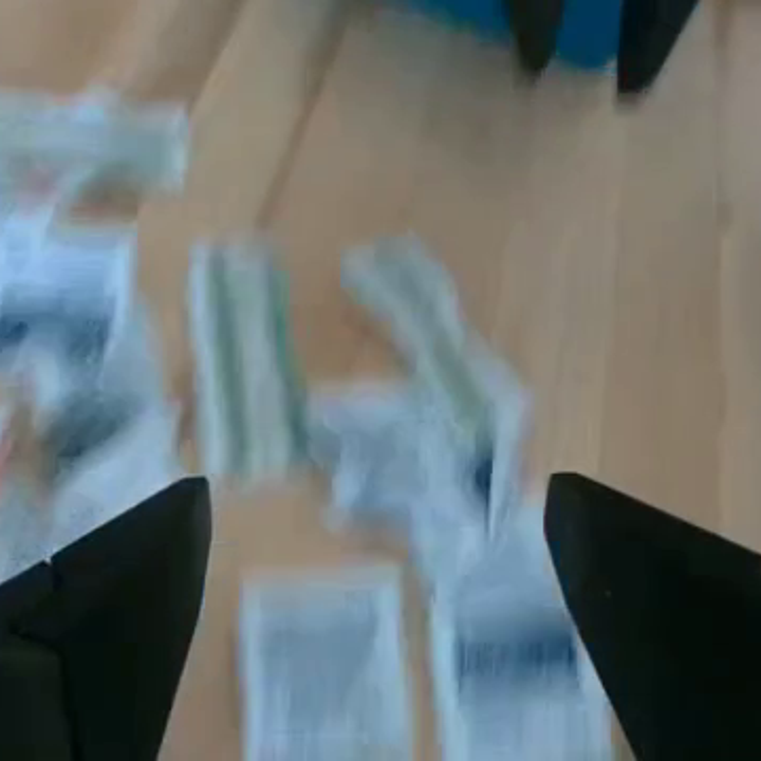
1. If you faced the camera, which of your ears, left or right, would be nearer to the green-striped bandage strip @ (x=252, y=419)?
right
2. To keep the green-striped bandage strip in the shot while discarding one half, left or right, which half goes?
right
